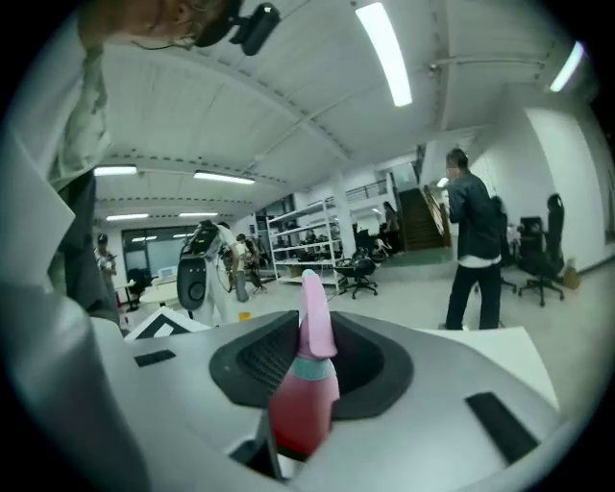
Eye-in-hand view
Tell me how far into the scene the teal collar sits, measured from the camera. 0.3 ft.
